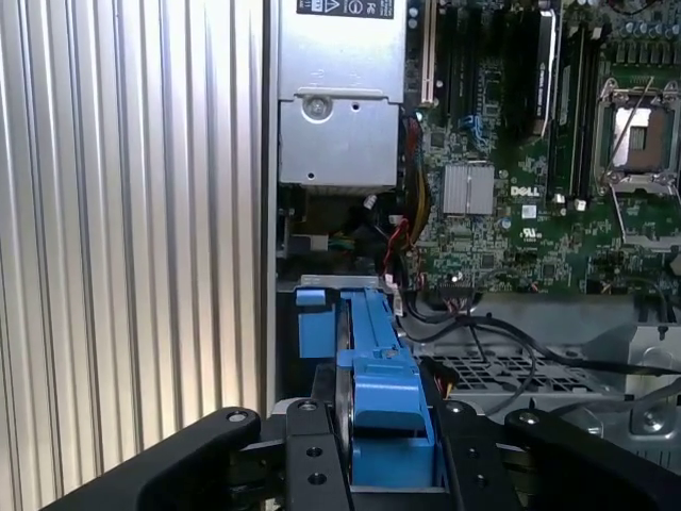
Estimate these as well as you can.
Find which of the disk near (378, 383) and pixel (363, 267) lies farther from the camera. pixel (363, 267)
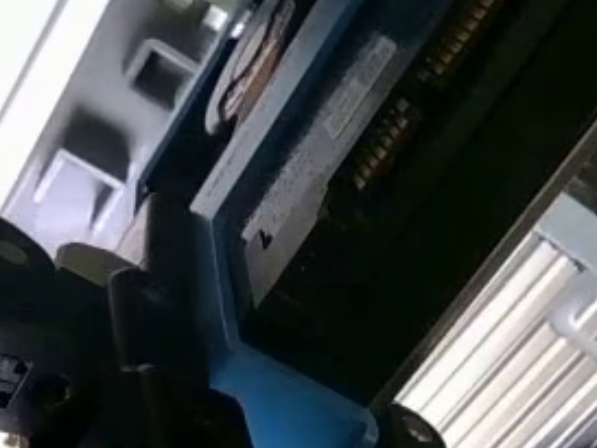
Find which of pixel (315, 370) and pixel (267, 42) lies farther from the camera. pixel (267, 42)
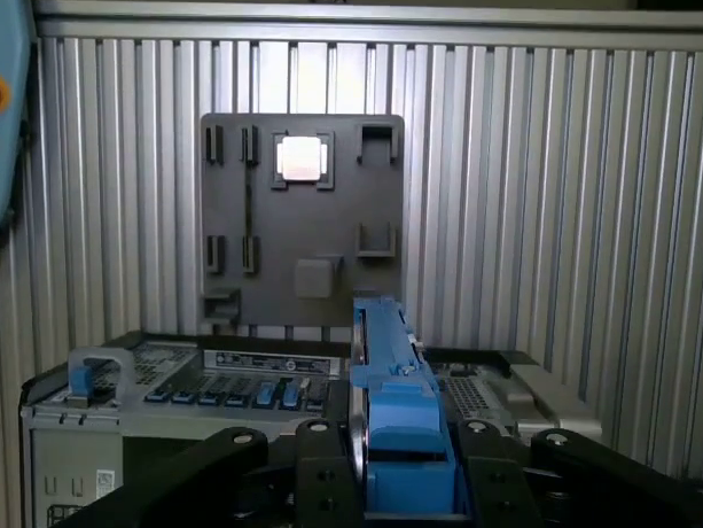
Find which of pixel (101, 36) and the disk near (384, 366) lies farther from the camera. pixel (101, 36)
